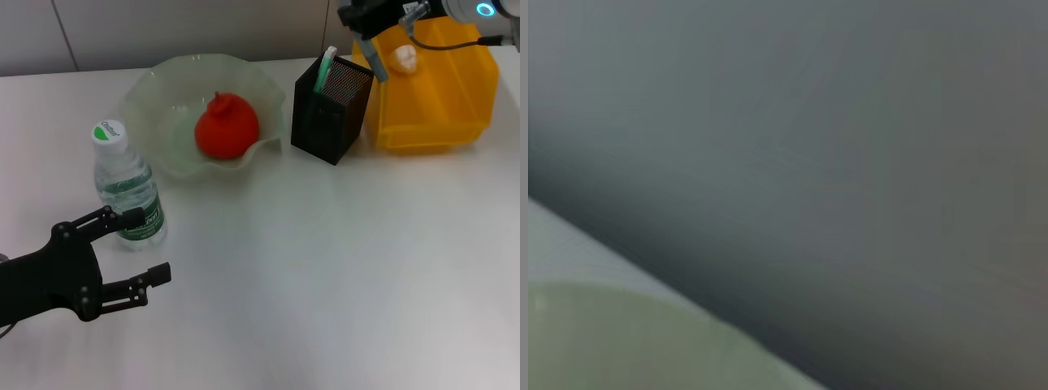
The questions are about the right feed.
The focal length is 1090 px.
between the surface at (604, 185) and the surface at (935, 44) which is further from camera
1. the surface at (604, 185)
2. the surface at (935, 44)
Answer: 1. the surface at (604, 185)
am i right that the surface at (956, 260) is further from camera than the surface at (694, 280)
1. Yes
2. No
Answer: 2. No
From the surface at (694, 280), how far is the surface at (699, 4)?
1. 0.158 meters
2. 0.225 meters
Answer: 1. 0.158 meters
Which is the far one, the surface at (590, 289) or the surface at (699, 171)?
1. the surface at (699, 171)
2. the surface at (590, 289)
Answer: 1. the surface at (699, 171)
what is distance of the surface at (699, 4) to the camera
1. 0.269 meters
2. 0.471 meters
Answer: 2. 0.471 meters
